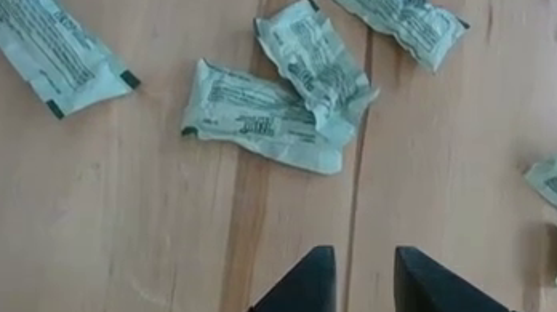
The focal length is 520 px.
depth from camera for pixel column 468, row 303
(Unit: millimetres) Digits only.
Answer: 76
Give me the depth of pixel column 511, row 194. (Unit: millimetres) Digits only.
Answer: 209
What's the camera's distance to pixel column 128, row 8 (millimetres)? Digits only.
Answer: 184
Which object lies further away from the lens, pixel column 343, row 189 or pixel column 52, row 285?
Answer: pixel column 343, row 189
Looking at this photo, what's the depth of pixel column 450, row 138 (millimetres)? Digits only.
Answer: 206
